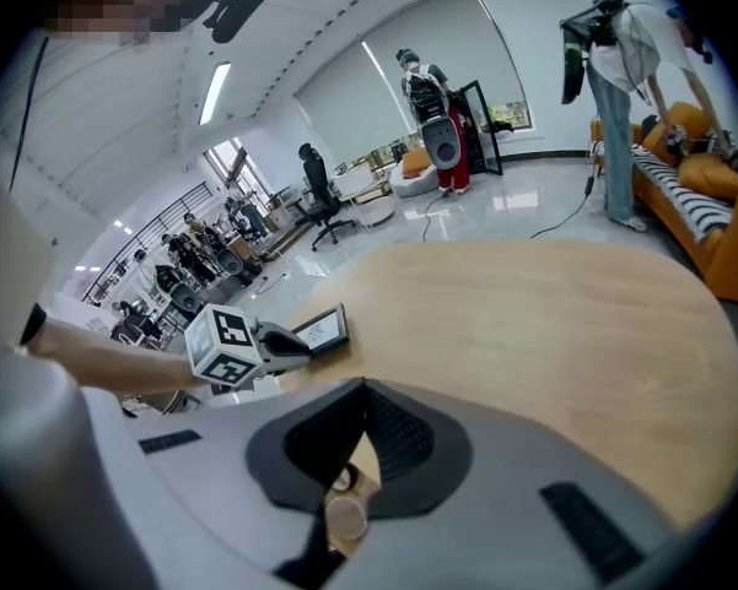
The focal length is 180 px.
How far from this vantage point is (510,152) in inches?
66.48

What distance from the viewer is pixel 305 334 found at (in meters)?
0.399

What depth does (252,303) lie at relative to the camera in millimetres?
2123

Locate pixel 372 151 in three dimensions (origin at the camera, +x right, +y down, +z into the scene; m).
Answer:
(0.067, -2.504, 2.743)

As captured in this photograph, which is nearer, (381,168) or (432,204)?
(432,204)

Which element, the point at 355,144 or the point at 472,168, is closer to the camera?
the point at 472,168

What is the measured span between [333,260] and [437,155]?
4.608 ft

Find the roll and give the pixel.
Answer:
(343, 517)

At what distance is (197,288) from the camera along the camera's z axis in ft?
9.390

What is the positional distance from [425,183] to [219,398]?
301.8 centimetres

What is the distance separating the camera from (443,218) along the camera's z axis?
143.0 centimetres

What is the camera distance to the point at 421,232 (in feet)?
4.709

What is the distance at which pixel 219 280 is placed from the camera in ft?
9.819

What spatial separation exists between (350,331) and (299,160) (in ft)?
14.050

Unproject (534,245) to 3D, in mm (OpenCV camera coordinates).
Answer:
(335, -98, 295)

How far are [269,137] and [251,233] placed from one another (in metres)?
2.333

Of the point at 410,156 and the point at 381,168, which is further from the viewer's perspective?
the point at 381,168

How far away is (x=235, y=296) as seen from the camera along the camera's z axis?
2.826 m
